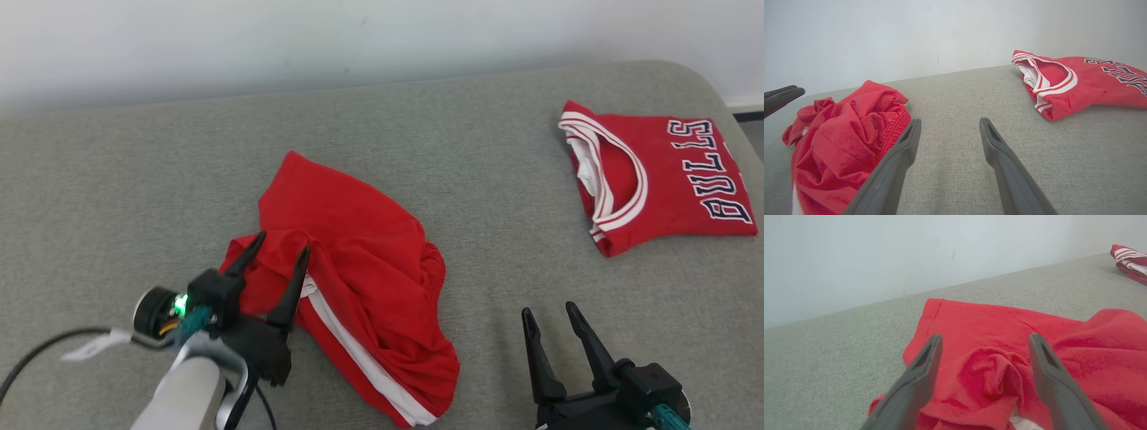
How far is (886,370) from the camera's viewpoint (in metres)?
0.205

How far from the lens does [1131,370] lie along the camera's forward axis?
4.94 inches

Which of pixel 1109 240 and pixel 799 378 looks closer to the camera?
pixel 799 378

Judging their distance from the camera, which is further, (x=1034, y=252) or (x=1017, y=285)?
(x=1034, y=252)

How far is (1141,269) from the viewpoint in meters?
0.332

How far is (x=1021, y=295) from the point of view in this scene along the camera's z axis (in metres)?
0.330

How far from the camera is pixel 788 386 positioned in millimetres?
197

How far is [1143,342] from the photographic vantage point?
136 millimetres

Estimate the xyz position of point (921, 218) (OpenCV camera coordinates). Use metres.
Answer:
(-0.066, -0.205, 0.440)

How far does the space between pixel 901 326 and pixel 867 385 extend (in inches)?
3.73

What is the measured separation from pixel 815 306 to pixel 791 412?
0.327 metres

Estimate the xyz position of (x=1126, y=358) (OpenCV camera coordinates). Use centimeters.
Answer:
(11.8, 2.5, 13.0)

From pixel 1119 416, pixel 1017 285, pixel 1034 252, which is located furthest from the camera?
pixel 1034 252

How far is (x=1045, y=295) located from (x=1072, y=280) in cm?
9.3

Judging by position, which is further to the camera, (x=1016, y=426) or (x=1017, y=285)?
(x=1017, y=285)

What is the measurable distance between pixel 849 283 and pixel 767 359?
0.247 meters

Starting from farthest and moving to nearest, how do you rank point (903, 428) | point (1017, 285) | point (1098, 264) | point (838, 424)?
point (1098, 264)
point (1017, 285)
point (838, 424)
point (903, 428)

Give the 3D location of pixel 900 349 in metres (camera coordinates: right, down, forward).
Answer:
(-0.057, 0.029, 0.231)

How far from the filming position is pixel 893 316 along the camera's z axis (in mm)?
295

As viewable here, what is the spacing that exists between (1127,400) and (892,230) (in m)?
0.451

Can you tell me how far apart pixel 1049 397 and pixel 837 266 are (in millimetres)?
456

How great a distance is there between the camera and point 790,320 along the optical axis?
0.439m

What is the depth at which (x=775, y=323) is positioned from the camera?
0.430 m
